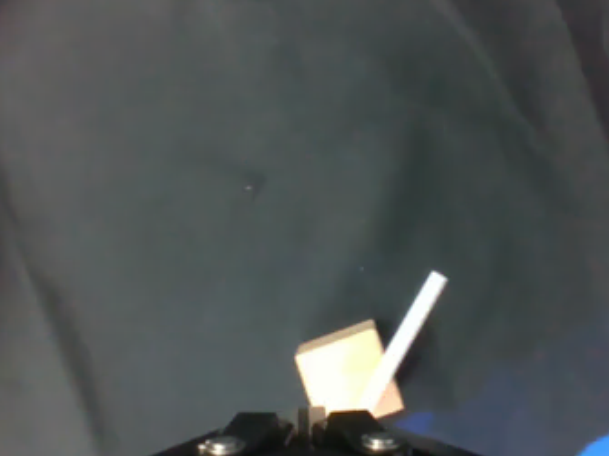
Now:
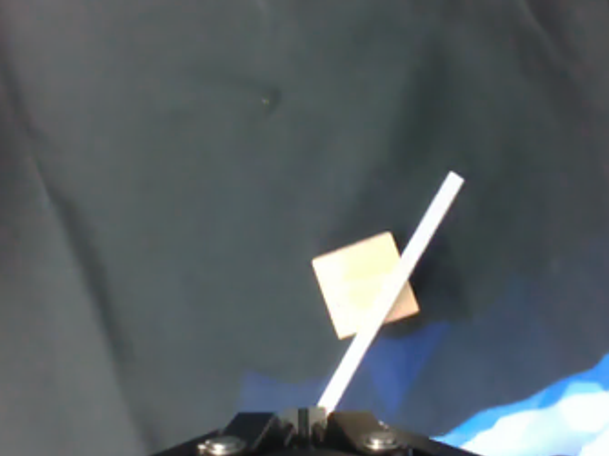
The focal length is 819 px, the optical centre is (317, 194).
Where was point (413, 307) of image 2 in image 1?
[398, 405]
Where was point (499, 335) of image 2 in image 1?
[480, 425]
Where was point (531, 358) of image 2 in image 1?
[512, 449]
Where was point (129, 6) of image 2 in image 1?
[113, 92]
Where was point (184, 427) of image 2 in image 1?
out of view
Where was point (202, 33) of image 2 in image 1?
[185, 120]
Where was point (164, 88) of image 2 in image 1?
[147, 174]
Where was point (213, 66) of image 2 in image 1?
[196, 152]
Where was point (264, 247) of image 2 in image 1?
[246, 335]
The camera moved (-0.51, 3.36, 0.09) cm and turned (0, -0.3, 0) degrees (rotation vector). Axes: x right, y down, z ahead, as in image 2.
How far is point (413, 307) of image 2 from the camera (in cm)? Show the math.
Match in image 1: (398, 405)
Lens distortion: small
Corrected for the turn = (398, 405) rotated by (0, 0.3, 0) degrees = (402, 405)
Shift in y = 405 - 307 = 98 px
Pixels from centre = 405 - 194 = 211 px
Depth = (focal length · move down - pixels from centre · move ahead) / shift = (819 · 3.36 - 211 · 0.09) / 98 = (2751.84 - 18.99) / 98 = 2732.85 / 98 = 27.9 cm
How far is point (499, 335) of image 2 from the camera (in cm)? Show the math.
Match in image 1: (480, 425)
Lens distortion: small
Corrected for the turn = (480, 425) rotated by (0, 0.3, 0) degrees = (484, 425)
Shift in y = 425 - 335 = 90 px
Pixels from centre = 425 - 194 = 231 px
Depth = (focal length · move down - pixels from centre · move ahead) / shift = (819 · 3.36 - 231 · 0.09) / 90 = (2751.84 - 20.79) / 90 = 2731.05 / 90 = 30.3 cm
